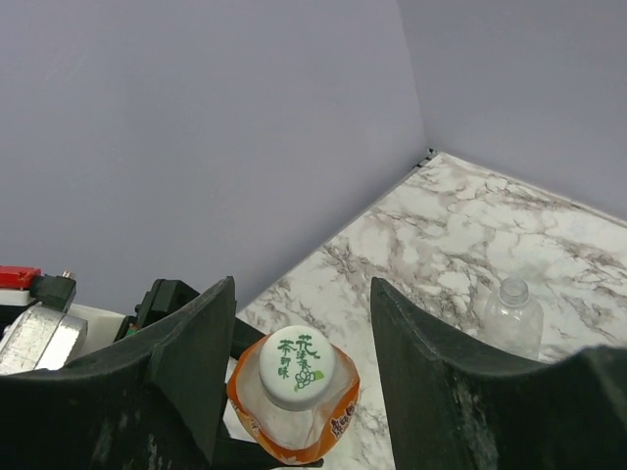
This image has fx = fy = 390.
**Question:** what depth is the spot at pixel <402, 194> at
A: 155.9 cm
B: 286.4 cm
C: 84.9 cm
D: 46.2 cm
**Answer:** C: 84.9 cm

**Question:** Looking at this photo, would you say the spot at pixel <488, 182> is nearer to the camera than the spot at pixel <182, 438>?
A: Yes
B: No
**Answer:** B: No

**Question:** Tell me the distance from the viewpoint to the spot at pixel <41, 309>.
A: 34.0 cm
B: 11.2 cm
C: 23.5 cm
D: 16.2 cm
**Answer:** D: 16.2 cm

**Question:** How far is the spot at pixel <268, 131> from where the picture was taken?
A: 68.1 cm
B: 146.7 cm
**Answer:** A: 68.1 cm

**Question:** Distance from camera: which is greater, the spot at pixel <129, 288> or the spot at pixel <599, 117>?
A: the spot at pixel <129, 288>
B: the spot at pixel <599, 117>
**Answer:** A: the spot at pixel <129, 288>

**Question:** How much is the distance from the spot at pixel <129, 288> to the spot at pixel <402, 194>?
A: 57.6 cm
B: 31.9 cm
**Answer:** A: 57.6 cm

